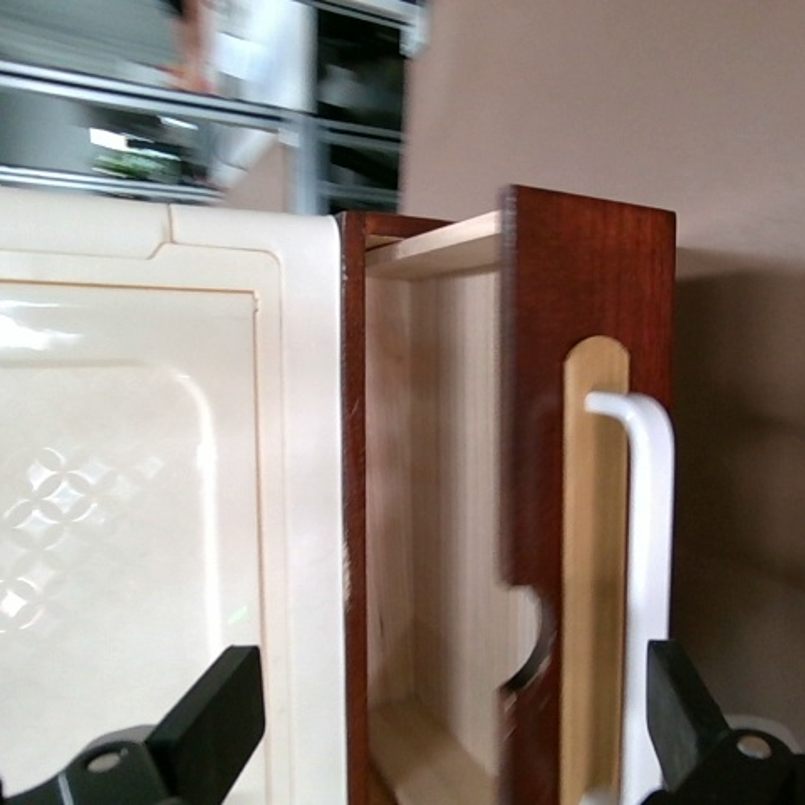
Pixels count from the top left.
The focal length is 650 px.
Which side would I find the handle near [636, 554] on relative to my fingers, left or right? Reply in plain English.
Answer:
To reach the handle near [636, 554], the hand has to go right.
